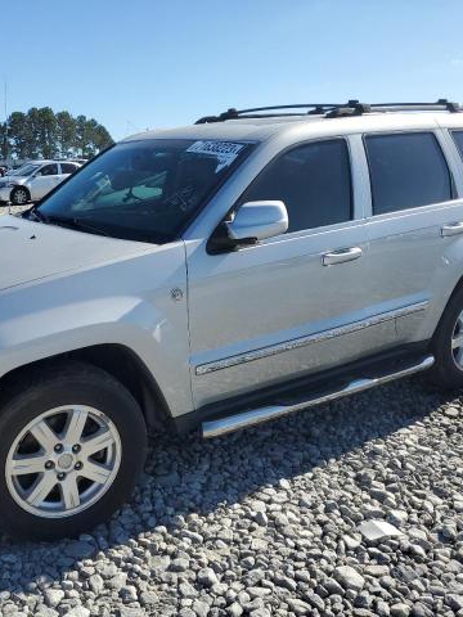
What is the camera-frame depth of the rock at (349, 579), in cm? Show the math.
Edges: (337, 566), (362, 589)
Physical size across the line of sight ≈ 13.9 cm
Apparent size = √((362 − 337)² + (589 − 566)²) = 34 px
Focal length ≈ 660 px
Distance from the camera = focal length × physical size ÷ apparent size = 660 × 13.9 ÷ 34 = 269.8 cm
